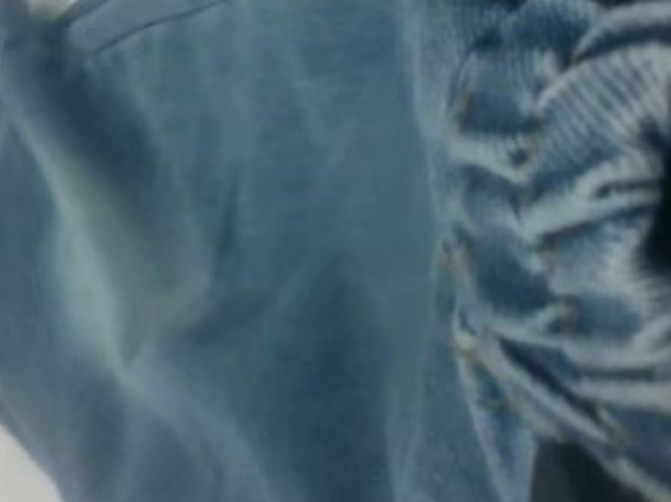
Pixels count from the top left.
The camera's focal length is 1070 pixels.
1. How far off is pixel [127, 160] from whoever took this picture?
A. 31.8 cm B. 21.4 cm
A. 31.8 cm
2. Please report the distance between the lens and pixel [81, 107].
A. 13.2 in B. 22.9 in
A. 13.2 in
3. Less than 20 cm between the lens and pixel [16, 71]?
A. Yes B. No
B. No
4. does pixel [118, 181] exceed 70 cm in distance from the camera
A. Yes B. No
B. No
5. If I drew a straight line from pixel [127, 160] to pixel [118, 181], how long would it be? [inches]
0.3 in.
